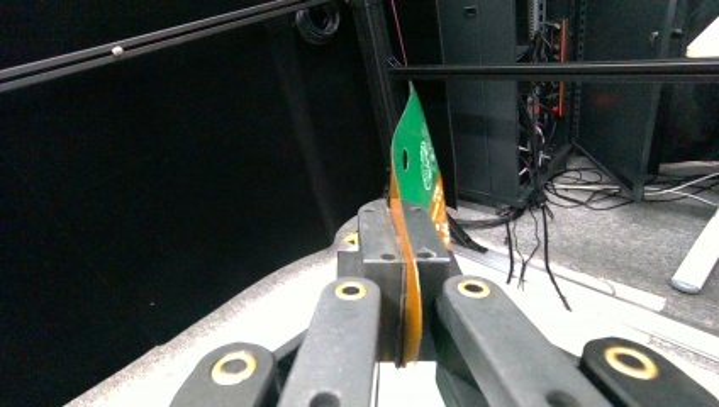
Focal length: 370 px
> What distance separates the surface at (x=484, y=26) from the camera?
Approximately 1.27 metres
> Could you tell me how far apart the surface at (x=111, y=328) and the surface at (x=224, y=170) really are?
Approximately 0.62 metres
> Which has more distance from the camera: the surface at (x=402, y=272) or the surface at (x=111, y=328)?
The surface at (x=111, y=328)
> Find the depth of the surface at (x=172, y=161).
Approximately 1.12 metres
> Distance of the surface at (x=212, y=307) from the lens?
Approximately 1.39 metres
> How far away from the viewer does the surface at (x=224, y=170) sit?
Approximately 1.23 metres
